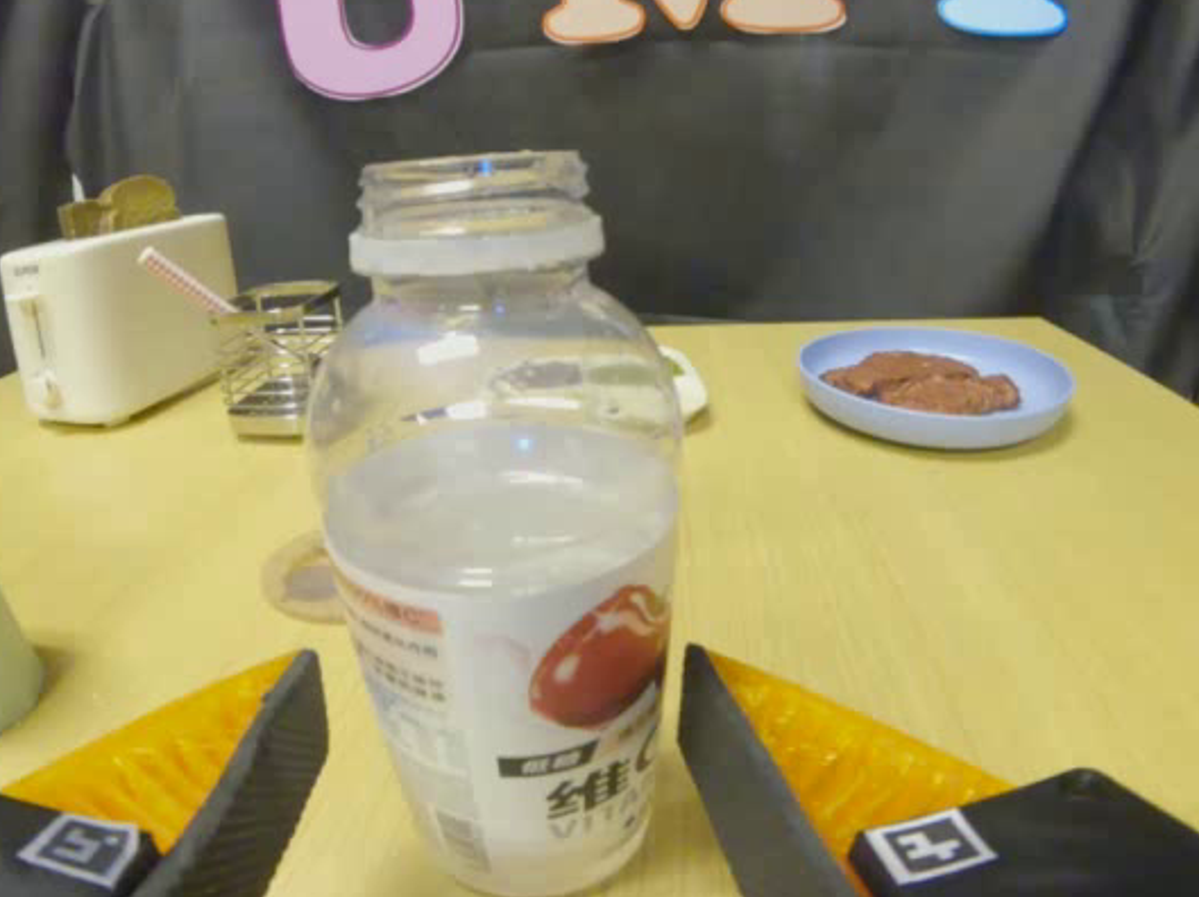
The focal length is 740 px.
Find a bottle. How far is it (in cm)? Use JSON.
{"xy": [495, 408], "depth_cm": 10.9}
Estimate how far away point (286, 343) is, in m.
0.512
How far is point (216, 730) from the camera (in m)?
0.106
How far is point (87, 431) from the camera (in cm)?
53.3
